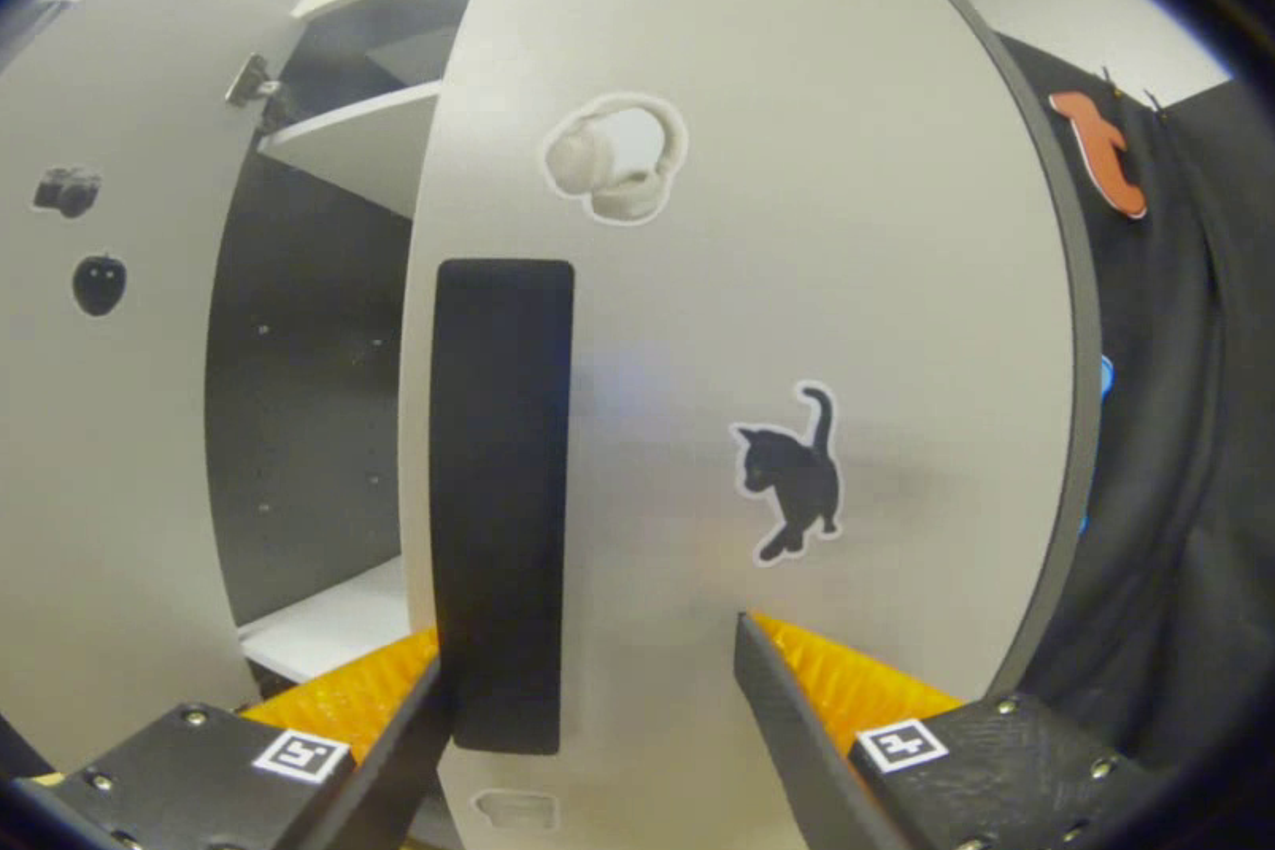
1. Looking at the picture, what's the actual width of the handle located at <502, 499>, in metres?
0.031 m
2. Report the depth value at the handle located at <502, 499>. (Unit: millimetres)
113 mm
